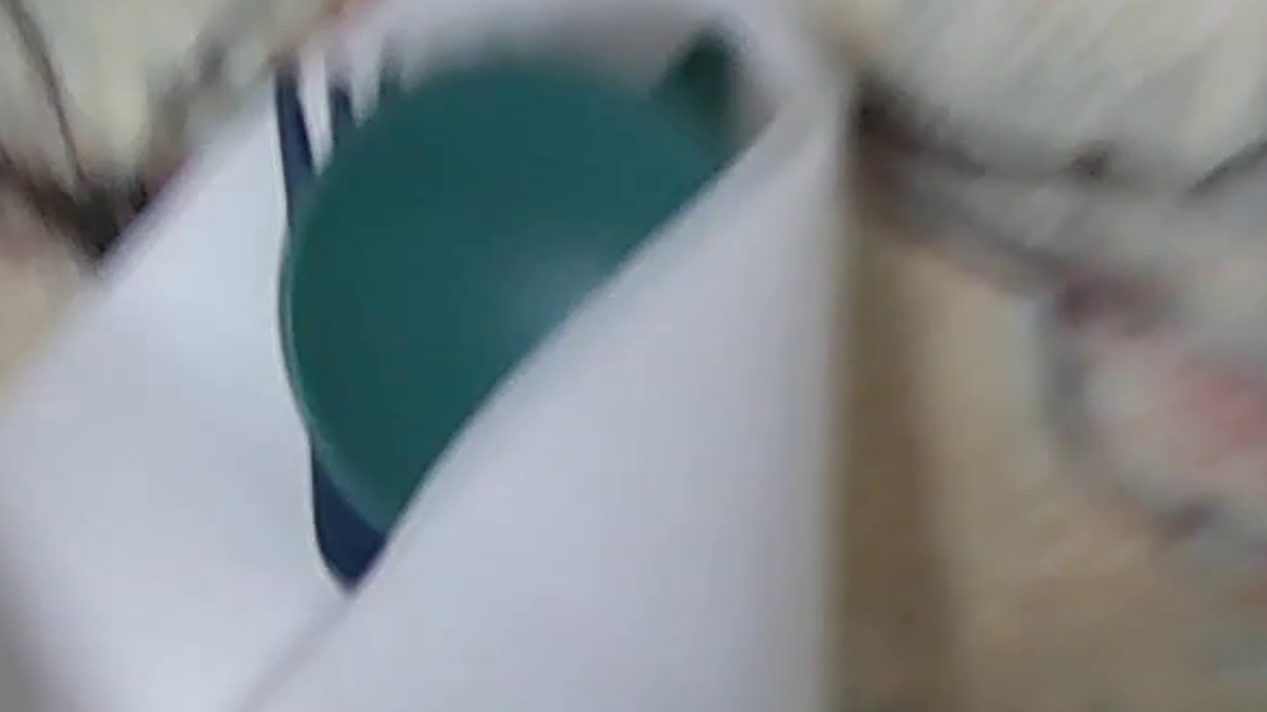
Query: How long do you think the round teal spoon bowl at [486, 199] is?
[A] 1.9 centimeters [B] 7.6 centimeters [C] 0.9 centimeters [D] 3.8 centimeters
Result: [D]
Query: I'd like the distance from the camera to the round teal spoon bowl at [486, 199].
[A] 12.0 centimeters [B] 6.8 centimeters
Result: [A]
